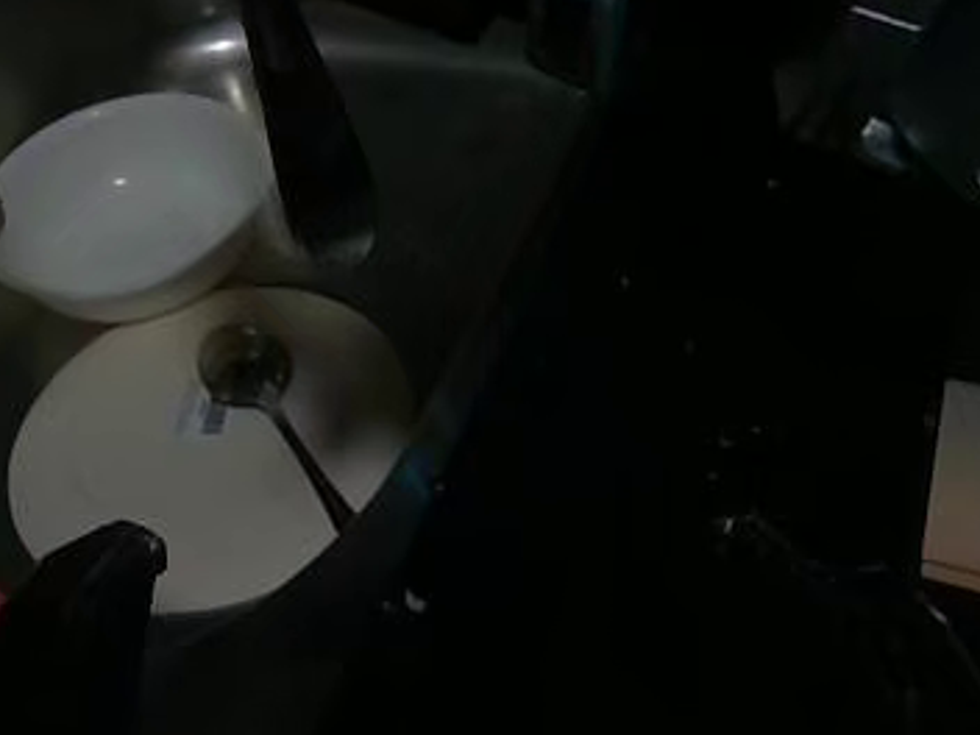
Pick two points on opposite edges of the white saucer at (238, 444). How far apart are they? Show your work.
Real size ≈ 17.7 cm
Edge pixels: (14, 523), (408, 385)
Size in pixels = sqrt((408 - 14)^2 + (523 - 385)^2) = 417 px
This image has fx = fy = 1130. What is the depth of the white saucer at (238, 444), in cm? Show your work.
Distance from the camera = focal length * real size / size in pixels = 1130 * 17.7 / 417 = 48.0 cm
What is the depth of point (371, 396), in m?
0.493
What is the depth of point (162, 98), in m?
0.594
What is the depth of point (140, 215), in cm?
54.8
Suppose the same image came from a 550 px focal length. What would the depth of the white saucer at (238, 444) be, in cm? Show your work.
Distance from the camera = focal length * real size / size in pixels = 550 * 17.7 / 417 = 23.3 cm
